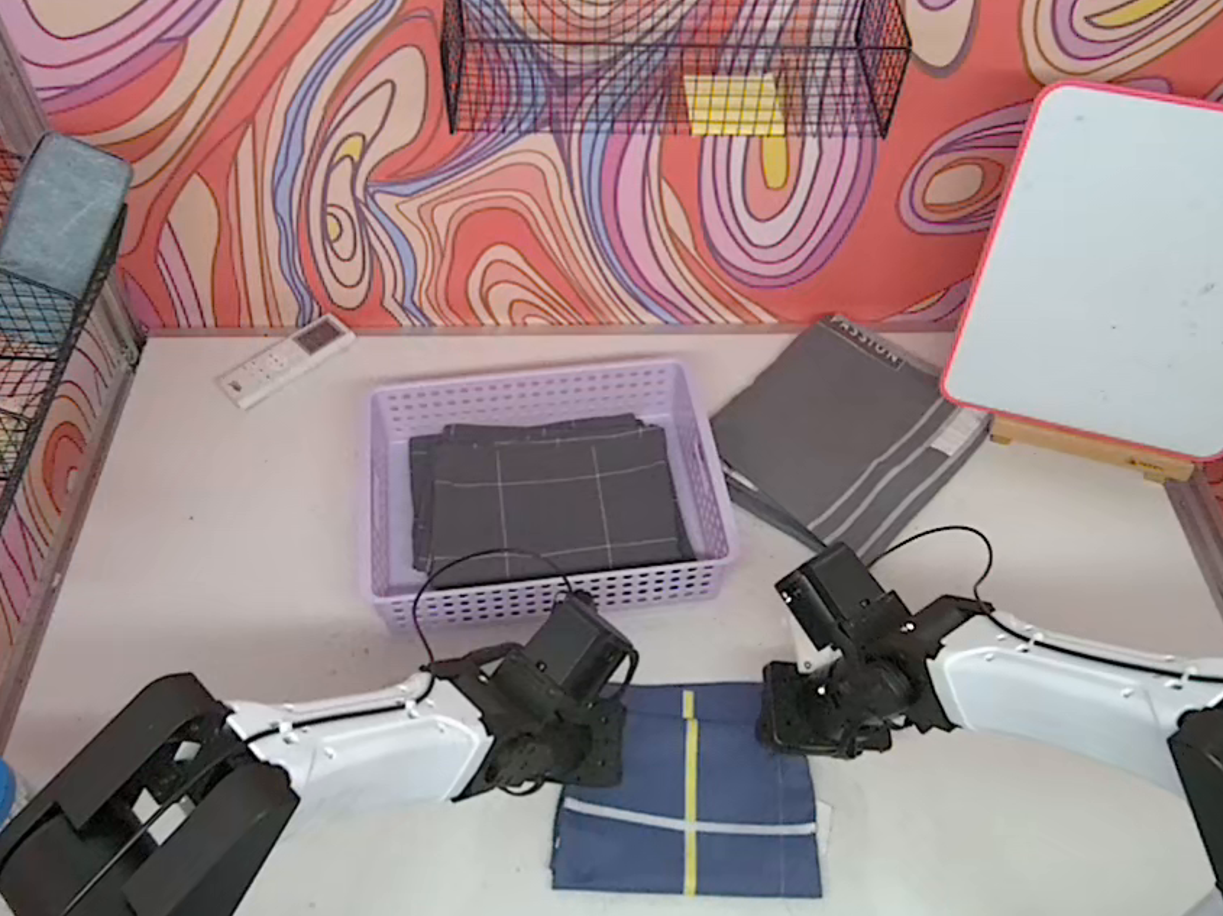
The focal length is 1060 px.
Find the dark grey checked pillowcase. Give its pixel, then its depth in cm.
(591, 494), 105.0 cm
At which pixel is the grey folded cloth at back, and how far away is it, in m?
(838, 410), 1.139 m
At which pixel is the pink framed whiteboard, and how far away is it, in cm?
(1190, 303), 95.2 cm
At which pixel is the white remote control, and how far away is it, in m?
(317, 342), 1.202 m
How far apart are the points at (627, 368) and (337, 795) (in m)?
0.64
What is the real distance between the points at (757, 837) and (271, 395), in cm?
68.0
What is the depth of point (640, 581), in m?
0.95
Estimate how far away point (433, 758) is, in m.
0.59
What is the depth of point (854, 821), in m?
0.89
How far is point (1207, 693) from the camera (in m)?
0.51
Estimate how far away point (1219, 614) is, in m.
1.00
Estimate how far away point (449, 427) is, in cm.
110.6
